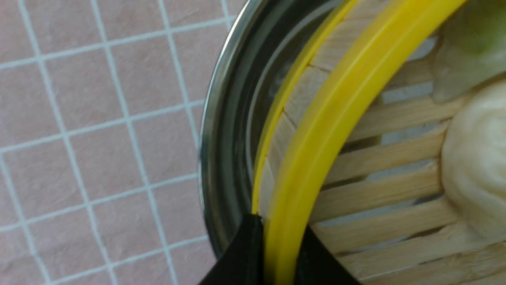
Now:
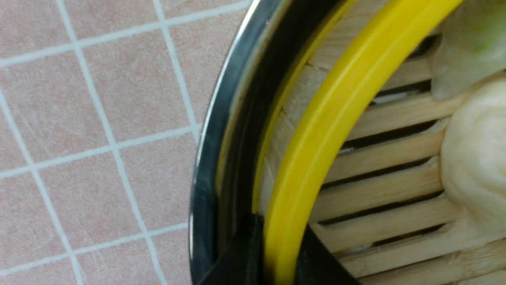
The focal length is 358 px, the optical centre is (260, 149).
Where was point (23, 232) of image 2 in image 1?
[51, 186]
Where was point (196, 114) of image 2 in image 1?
[189, 95]
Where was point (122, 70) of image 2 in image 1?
[137, 63]
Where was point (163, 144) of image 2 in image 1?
[164, 117]
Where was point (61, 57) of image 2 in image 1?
[93, 53]
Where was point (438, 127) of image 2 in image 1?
moved
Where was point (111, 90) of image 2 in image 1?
[128, 77]
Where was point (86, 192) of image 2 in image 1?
[105, 153]
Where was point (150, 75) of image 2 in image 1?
[157, 67]
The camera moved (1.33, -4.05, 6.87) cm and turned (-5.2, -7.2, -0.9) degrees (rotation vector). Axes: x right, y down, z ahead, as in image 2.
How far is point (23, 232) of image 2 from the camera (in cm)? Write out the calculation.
In image 1: (51, 186)
Lens distortion: small
With the camera's turn undone = (51, 186) rotated by (5.2, 7.2, 0.9) degrees = (108, 149)
Disparity in x = 108 - 23 = 85 px
Pixels from centre = 108 - 260 = -152 px
Depth = (focal length · move right - pixels from centre · move ahead) / disparity = (358 · 1.33 - (-152) · 6.87) / 85 = (476.14 - (-1044.24)) / 85 = 1520.38 / 85 = 17.9 cm
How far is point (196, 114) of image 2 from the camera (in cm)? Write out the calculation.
In image 1: (189, 95)
Lens distortion: small
With the camera's turn undone = (189, 95) rotated by (5.2, 7.2, 0.9) degrees = (235, 62)
Disparity in y = 62 - 114 = -52 px
Pixels from centre = 62 - 149 = -87 px
Depth = (focal length · move down - pixels from centre · move ahead) / disparity = (358 · (-4.05) - (-87) · 6.87) / (-52) = (-1449.9 - (-597.69)) / (-52) = -852.21 / (-52) = 16.4 cm
